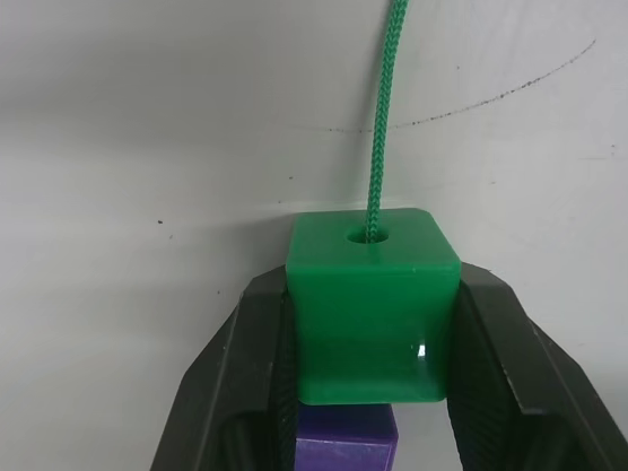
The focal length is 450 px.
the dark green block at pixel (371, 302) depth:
0.07 metres
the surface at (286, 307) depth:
0.07 metres
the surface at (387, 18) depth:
0.08 metres
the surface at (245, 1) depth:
0.08 metres
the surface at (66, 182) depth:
0.10 metres
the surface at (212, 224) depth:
0.10 metres
